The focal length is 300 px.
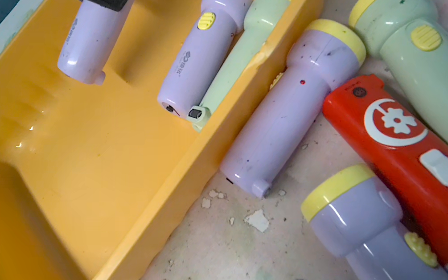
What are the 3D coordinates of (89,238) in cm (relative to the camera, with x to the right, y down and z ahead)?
(-11.8, 8.0, 25.5)

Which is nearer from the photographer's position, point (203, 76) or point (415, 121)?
point (415, 121)

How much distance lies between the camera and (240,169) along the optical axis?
20.2 cm

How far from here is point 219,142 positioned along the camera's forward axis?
0.191 meters

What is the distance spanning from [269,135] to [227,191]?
0.058 metres

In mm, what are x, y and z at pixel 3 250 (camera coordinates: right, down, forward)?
(-185, 86, 236)

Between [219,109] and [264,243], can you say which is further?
[264,243]

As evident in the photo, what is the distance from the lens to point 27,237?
0.855 ft

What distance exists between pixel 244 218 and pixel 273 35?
121 millimetres

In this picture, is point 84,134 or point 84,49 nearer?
point 84,49

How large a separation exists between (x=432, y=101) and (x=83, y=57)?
0.243 m

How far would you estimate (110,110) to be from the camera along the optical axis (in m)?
0.298

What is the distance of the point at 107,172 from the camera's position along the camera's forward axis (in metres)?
0.273

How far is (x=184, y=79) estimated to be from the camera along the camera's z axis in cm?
23.7

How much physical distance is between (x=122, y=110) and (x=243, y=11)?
0.477ft

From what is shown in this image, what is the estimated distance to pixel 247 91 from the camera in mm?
185

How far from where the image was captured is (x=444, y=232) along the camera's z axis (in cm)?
16.0
